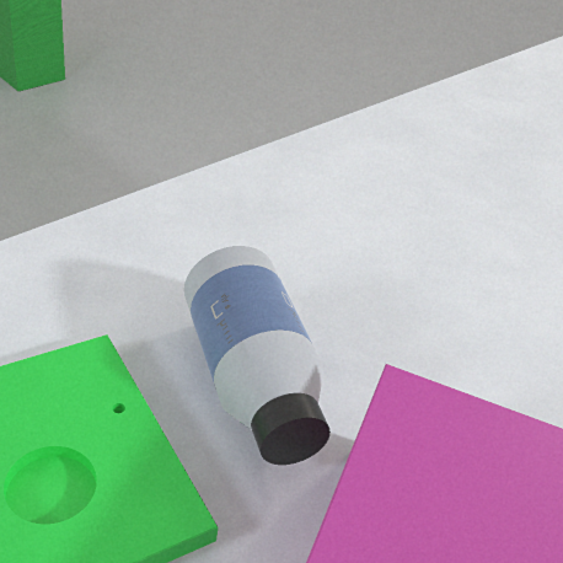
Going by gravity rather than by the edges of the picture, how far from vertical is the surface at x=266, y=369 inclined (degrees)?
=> 55 deg.
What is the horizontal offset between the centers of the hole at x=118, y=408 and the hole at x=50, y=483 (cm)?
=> 5 centimetres.
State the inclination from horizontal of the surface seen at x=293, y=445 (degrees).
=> 90 deg.
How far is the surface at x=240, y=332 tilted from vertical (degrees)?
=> 59 deg.
